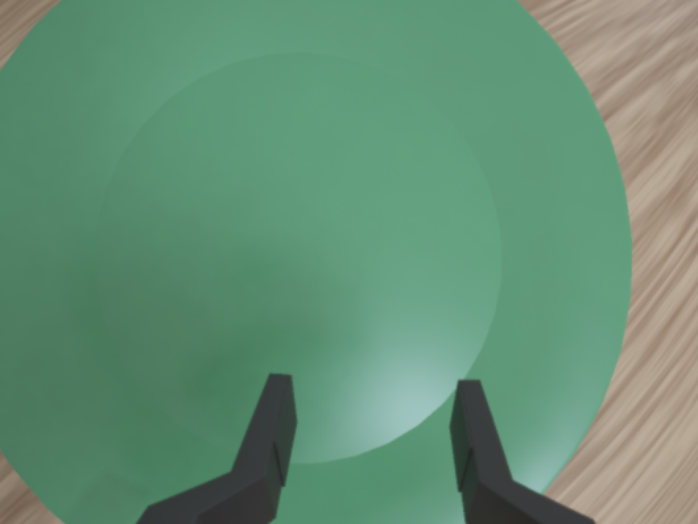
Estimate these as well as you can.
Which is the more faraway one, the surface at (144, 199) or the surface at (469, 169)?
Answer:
Farther: the surface at (469, 169)
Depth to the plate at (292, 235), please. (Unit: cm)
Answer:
About 14.6 cm from the camera.
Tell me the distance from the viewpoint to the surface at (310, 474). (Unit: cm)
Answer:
14.5 cm.
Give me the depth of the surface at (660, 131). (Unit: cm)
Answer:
Roughly 18.5 cm from the viewpoint.
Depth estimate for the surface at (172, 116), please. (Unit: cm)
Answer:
It's about 13.9 cm away.
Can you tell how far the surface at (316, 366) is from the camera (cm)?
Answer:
It's roughly 14.7 cm from the lens.
